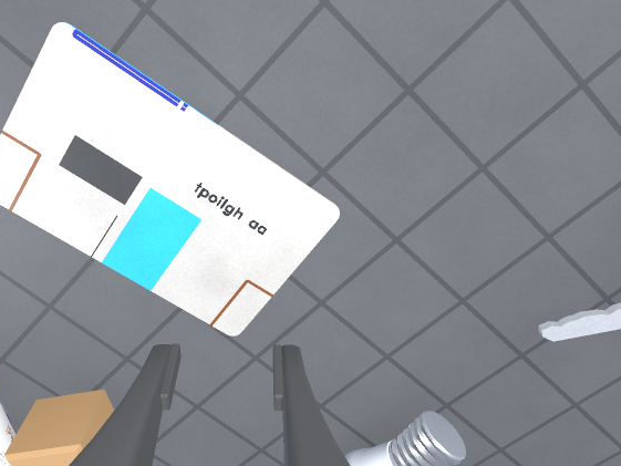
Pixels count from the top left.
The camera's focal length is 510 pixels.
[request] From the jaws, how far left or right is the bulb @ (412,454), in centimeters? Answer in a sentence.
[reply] The side-to-side move that centers the gripper on the bulb @ (412,454) is 5.5 centimeters right.
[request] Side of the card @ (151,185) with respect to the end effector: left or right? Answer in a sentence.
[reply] To grasp the card @ (151,185), the jaws have to slide left.
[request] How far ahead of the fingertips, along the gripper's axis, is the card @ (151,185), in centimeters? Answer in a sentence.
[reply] In the pointing direction, the distance still to close between the jaws and the card @ (151,185) is 1.8 centimeters.
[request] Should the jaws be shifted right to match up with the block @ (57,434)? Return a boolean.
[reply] false
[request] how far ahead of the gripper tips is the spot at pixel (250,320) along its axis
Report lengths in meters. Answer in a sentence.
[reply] Along the tool axis, the spot at pixel (250,320) sits beyond the tool tip by 0.015 meters.
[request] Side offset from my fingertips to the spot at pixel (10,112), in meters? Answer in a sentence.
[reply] The lateral offset of the spot at pixel (10,112) from the gripper fingertips is 0.055 meters left.
